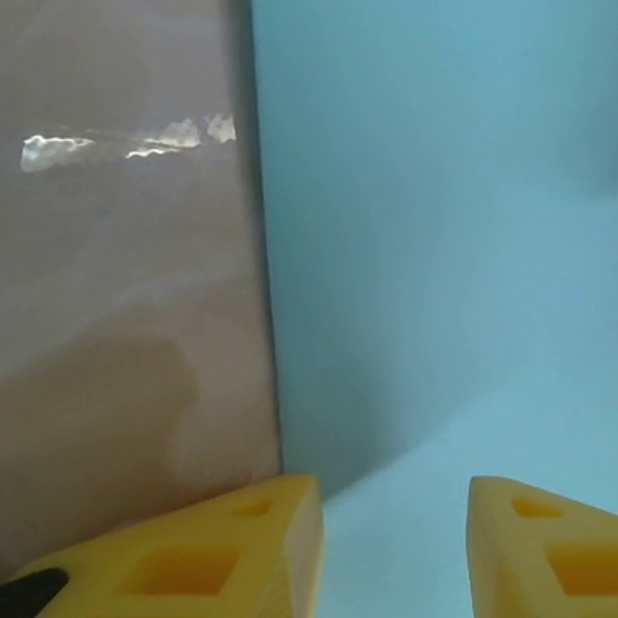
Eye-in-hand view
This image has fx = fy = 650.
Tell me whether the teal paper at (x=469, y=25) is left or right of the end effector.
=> Right
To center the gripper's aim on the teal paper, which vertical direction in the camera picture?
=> Up
